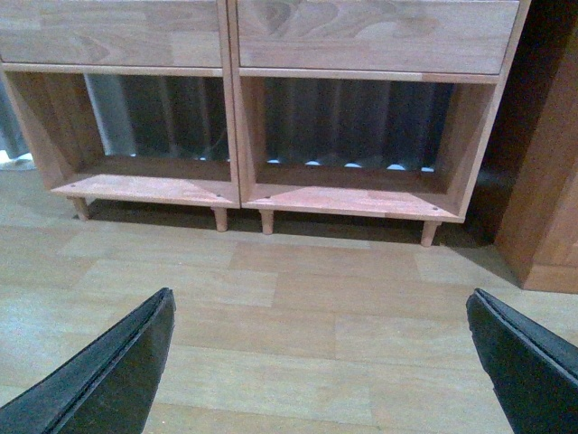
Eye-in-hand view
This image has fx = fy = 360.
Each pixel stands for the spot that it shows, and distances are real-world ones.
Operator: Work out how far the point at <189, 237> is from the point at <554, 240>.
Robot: Somewhere around 36.6 in.
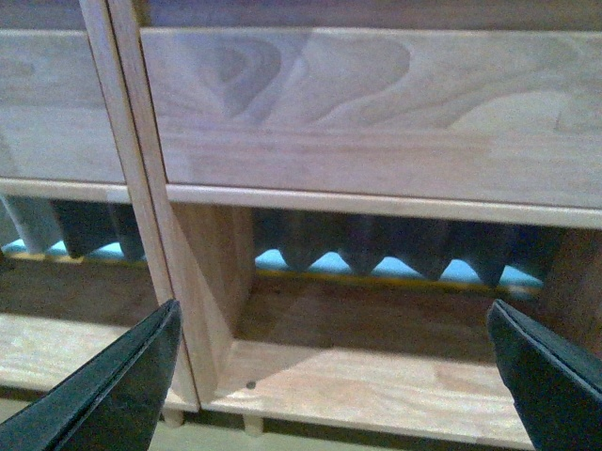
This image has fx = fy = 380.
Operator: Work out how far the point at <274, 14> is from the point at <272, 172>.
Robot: Somewhere around 5.2 in.
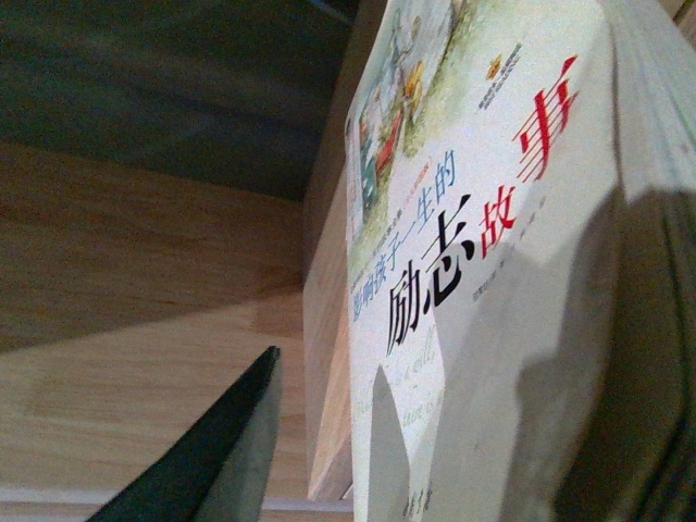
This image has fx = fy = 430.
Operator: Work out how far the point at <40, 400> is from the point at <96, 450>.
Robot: Somewhere around 1.7 in.
